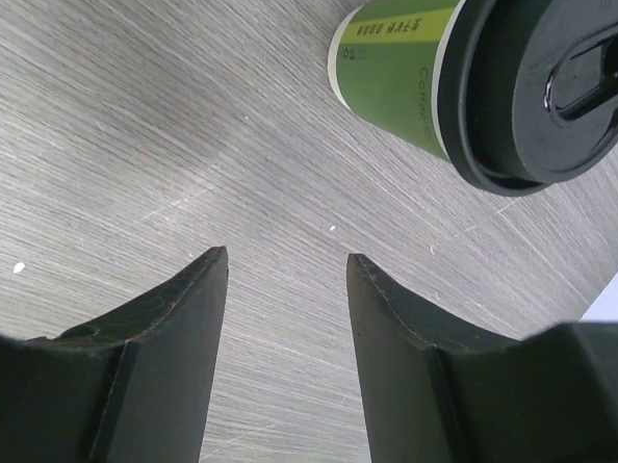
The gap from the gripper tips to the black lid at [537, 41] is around 4.1 inches.
